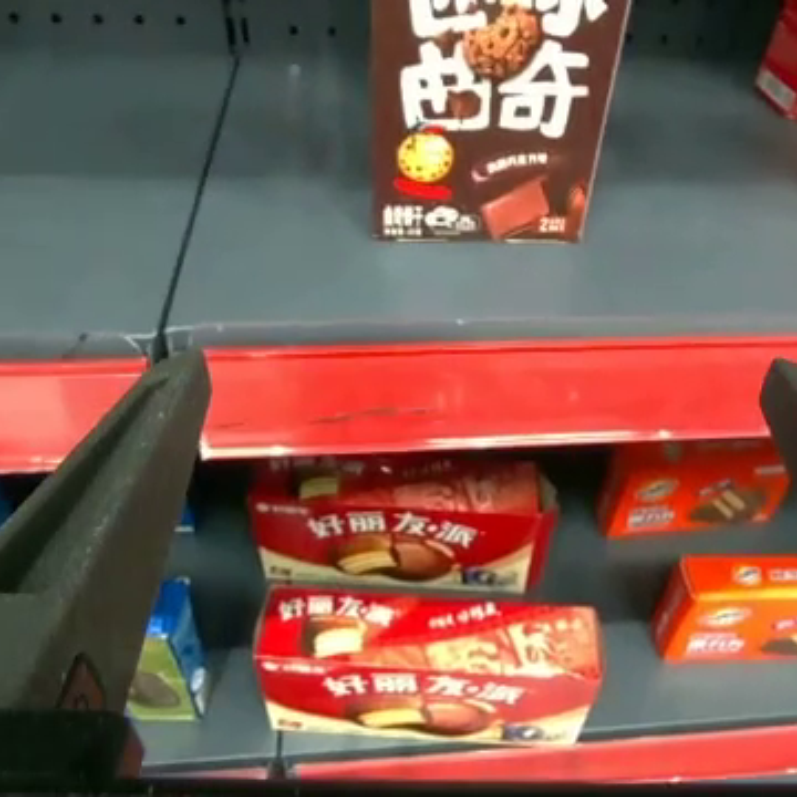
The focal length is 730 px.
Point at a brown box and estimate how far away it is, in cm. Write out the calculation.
Position in the image: (494, 67)
Edges: (375, 120), (603, 120)
Span in the image = 603 − 375 = 228 px
Real span ≈ 8.8 cm
Depth = focal length × real span ÷ span in the image = 730 × 8.8 ÷ 228 = 28.2 cm
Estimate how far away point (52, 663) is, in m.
0.071
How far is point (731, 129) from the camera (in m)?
0.423
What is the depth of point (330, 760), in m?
0.552
